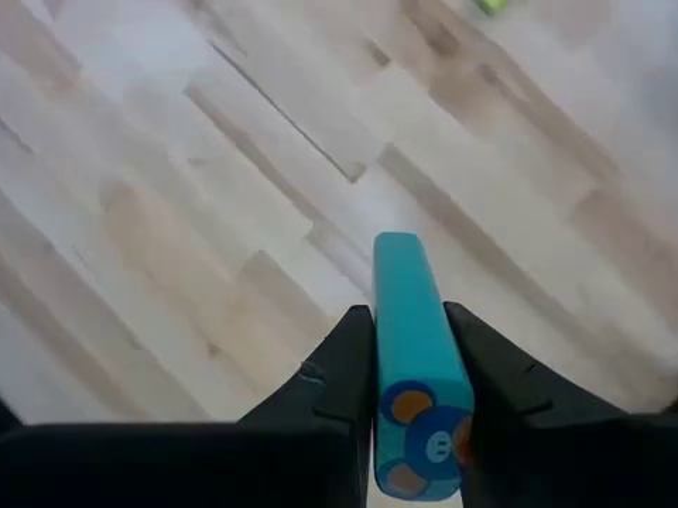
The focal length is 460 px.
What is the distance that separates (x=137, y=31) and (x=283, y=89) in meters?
0.137

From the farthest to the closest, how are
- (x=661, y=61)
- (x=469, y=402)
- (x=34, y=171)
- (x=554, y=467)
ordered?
1. (x=34, y=171)
2. (x=661, y=61)
3. (x=469, y=402)
4. (x=554, y=467)

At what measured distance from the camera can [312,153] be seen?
363mm

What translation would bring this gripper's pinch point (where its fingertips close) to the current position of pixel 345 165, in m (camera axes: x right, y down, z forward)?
(-0.012, -0.086, 0.250)

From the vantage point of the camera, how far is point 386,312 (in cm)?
9.4

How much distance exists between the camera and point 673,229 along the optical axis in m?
0.307

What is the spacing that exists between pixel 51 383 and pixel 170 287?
0.155m

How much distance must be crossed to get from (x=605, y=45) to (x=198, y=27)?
0.311 metres

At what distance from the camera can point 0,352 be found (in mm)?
448

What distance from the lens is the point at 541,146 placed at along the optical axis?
0.323 m

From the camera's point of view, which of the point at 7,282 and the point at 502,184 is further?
the point at 7,282

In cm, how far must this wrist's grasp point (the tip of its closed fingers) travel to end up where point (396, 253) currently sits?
2.5

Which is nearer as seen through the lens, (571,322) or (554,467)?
(554,467)

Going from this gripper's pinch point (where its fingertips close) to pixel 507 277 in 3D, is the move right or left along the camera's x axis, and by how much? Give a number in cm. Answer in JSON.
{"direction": "right", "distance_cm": 10.9}

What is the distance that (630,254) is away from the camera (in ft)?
1.034

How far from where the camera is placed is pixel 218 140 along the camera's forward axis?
380 mm

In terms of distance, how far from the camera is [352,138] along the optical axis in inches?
13.97

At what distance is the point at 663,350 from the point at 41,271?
51.8 centimetres

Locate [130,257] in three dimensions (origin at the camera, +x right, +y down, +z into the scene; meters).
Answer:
(-0.179, 0.003, 0.408)

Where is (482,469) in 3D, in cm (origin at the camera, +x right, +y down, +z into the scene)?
(2.4, 3.5, 7.4)

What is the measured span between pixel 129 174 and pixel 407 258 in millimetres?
349

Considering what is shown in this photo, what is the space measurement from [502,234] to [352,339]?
278mm

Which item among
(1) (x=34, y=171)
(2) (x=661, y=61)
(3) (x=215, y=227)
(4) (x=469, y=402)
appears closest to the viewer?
(4) (x=469, y=402)

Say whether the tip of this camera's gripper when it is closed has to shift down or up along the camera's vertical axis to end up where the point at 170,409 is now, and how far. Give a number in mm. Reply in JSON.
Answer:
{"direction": "down", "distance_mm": 119}

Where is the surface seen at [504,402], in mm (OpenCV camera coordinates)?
(24, 21, 65)

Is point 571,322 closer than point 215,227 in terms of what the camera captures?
Yes

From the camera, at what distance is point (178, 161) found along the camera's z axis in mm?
390
